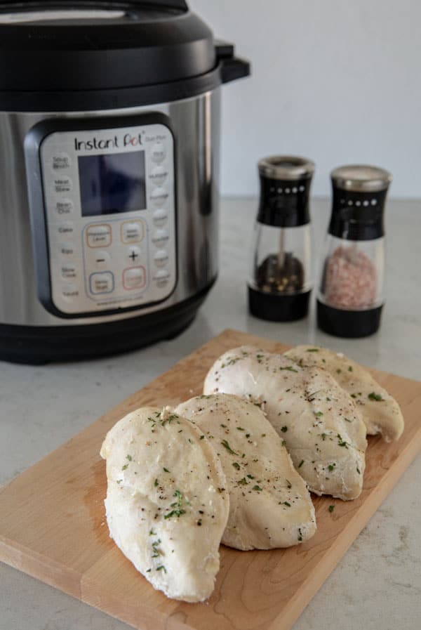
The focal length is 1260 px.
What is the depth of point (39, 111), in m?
0.901
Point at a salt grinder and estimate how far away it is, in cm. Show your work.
Pixel: (353, 253)
Endpoints: (346, 336), (362, 166)
Apparent size = √((362 − 346)² + (336 − 166)²) = 171 px
Physical size ≈ 14.4 cm
Distance from the camera = focal length × physical size ÷ apparent size = 1260 × 14.4 ÷ 171 = 106.1 cm
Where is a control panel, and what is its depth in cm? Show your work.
Pixel: (109, 217)
Endpoints: (108, 310), (111, 127)
Apparent size = √((111 − 108)² + (310 − 127)²) = 183 px
Physical size ≈ 13.7 cm
Distance from the camera = focal length × physical size ÷ apparent size = 1260 × 13.7 ÷ 183 = 94.3 cm
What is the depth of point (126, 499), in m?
0.771
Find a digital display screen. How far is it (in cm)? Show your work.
Pixel: (111, 183)
Endpoints: (81, 193), (144, 173)
Apparent size = √((144 − 81)² + (193 − 173)²) = 66 px
Physical size ≈ 4.9 cm
Distance from the camera = focal length × physical size ÷ apparent size = 1260 × 4.9 ÷ 66 = 93.5 cm
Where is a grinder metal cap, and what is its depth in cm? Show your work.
Pixel: (361, 178)
Endpoints: (330, 177), (391, 180)
Apparent size = √((391 − 330)² + (180 − 177)²) = 61 px
Physical size ≈ 4.9 cm
Distance from the camera = focal length × physical size ÷ apparent size = 1260 × 4.9 ÷ 61 = 101.2 cm
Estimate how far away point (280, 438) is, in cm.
83.8
